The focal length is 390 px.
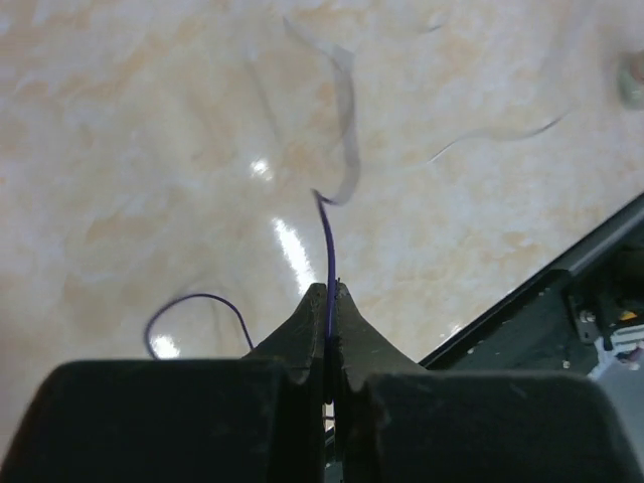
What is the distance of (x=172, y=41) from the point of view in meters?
0.213

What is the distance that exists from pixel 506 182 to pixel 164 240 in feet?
0.930

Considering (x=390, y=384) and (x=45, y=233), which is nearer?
(x=390, y=384)

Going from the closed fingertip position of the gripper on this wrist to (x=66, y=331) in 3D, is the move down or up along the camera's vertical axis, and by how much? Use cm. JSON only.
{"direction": "down", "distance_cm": 2.6}

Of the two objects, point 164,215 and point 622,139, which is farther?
point 622,139

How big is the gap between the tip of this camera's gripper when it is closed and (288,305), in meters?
0.107

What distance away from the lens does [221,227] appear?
0.229 metres

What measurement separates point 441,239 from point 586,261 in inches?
7.70

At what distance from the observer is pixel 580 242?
401 mm

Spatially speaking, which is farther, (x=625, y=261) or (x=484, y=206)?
(x=625, y=261)

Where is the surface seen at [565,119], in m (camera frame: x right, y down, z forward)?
(0.233, -0.120, 0.381)

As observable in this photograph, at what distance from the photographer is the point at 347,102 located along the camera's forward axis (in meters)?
0.266

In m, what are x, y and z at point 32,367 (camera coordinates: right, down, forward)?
(-0.143, 0.061, 0.188)

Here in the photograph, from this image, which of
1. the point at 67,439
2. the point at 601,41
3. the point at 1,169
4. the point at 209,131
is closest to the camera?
the point at 67,439

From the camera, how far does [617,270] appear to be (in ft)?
1.337

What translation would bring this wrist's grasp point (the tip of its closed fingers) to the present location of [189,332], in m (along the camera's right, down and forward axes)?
(-0.079, 0.032, 0.073)

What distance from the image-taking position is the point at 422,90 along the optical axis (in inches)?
11.65

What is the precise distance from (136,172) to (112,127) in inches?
0.99

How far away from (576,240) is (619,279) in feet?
0.213

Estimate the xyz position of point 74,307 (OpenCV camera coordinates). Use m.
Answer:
(-0.127, 0.033, 0.196)

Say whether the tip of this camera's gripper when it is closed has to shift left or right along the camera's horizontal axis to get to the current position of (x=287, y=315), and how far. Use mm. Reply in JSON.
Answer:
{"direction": "left", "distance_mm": 26}

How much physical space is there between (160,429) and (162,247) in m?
0.200

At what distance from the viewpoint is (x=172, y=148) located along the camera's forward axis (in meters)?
0.215

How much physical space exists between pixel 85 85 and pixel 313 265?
0.523 ft

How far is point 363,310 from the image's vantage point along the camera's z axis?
27.7cm

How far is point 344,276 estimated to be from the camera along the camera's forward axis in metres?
0.270

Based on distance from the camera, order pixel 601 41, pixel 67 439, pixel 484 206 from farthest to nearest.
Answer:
pixel 601 41
pixel 484 206
pixel 67 439
